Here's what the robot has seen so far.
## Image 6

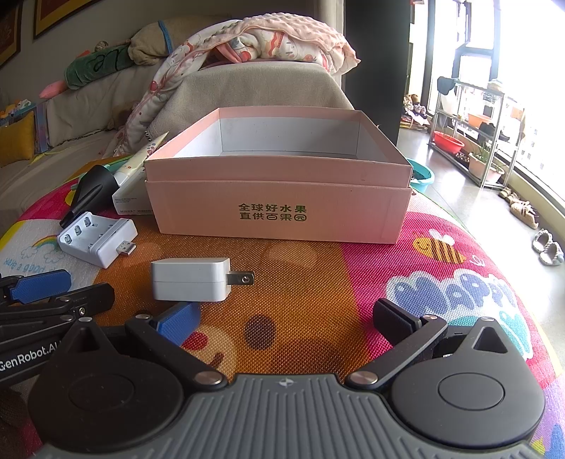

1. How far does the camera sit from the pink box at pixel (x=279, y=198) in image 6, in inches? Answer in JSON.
{"answer_in": 7.3}
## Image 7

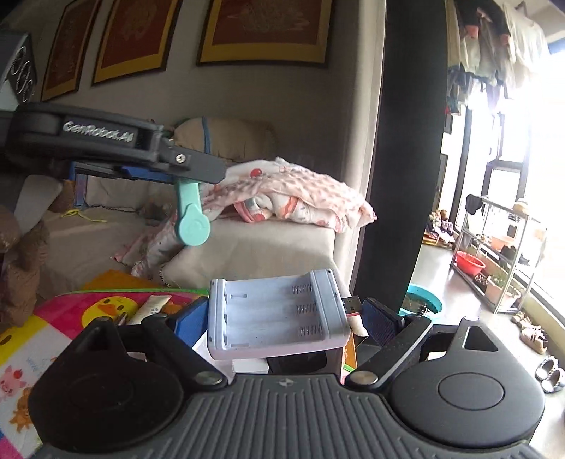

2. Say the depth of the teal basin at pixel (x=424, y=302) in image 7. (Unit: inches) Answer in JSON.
{"answer_in": 55.4}
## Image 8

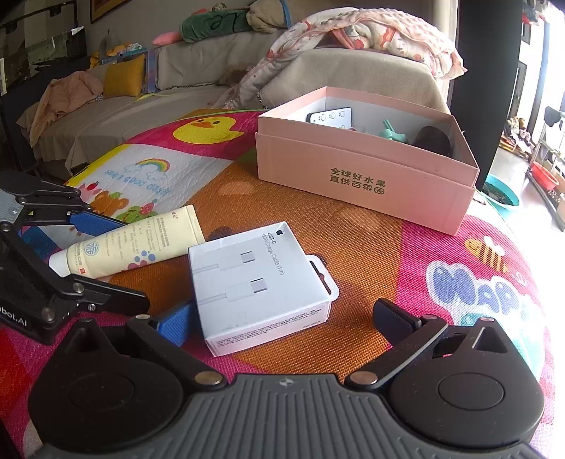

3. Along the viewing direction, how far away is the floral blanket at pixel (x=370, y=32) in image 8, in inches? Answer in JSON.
{"answer_in": 14.3}
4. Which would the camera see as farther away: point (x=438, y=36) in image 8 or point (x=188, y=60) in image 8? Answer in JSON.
{"answer": "point (x=188, y=60) in image 8"}
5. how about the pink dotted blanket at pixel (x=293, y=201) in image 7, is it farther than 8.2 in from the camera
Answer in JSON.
{"answer": true}
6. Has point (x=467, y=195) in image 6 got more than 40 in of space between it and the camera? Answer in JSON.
{"answer": true}
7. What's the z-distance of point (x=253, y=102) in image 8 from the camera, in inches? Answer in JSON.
{"answer_in": 20.8}
